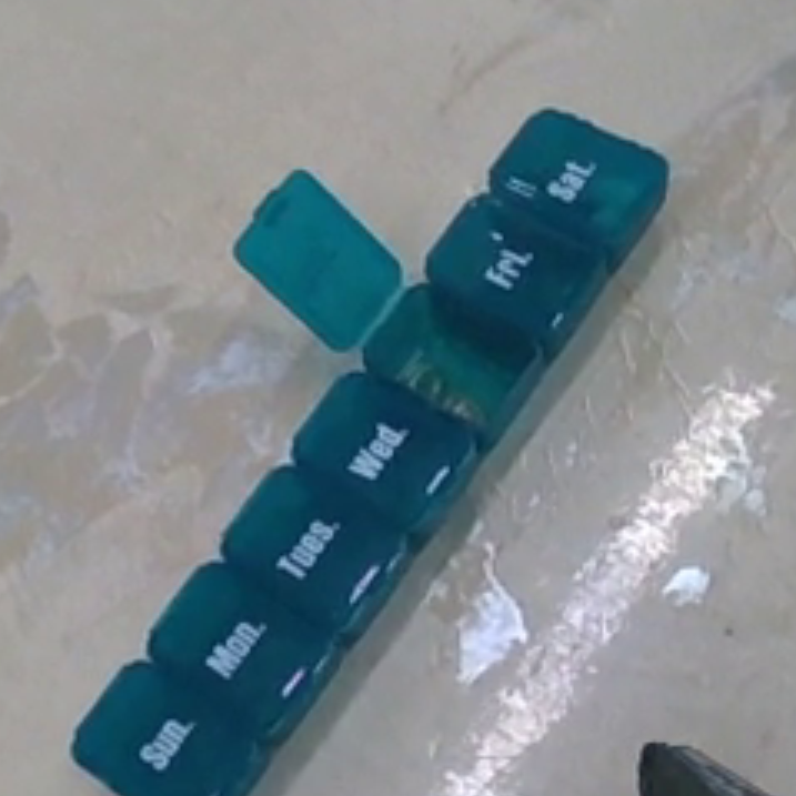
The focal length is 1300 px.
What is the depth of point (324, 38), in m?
0.38
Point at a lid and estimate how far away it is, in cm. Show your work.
Pixel: (314, 258)
Endpoints: (259, 203), (377, 320)
Size in the image = √((377 − 259)² + (320 − 203)²) = 166 px
True size ≈ 4.0 cm
Distance from the camera = focal length × true size / size in the image = 1300 × 4.0 / 166 = 31.3 cm
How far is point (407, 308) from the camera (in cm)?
32.0
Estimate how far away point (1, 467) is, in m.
0.35
